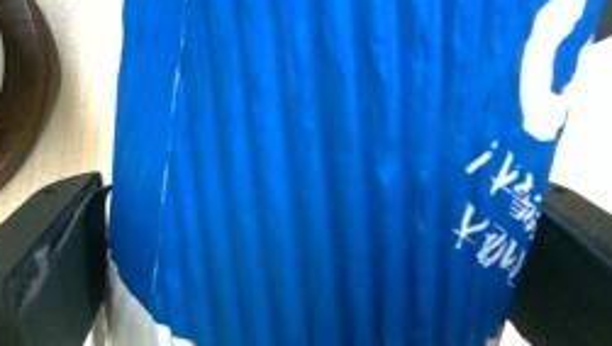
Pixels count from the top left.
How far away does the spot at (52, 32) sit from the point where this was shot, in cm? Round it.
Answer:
17 centimeters or so.
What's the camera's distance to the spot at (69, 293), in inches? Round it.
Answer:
3 inches from the camera.
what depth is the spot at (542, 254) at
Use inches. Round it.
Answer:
About 3 inches.
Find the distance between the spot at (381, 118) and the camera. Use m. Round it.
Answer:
Approximately 0.05 meters.
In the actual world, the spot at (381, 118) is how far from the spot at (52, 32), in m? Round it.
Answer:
I get 0.16 meters.
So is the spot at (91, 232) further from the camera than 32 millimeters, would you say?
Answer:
Yes
